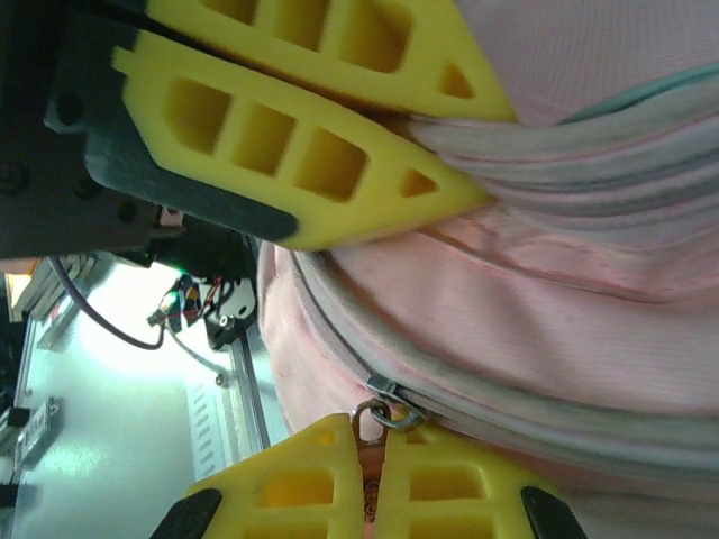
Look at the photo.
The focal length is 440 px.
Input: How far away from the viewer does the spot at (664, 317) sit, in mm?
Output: 65
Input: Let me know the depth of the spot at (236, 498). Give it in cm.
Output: 6.2
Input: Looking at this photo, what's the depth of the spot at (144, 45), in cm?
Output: 6.8
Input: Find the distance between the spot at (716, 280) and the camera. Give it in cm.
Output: 6.2
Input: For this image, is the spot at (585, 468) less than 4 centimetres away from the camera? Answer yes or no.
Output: No.
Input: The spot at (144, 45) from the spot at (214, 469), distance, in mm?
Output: 350
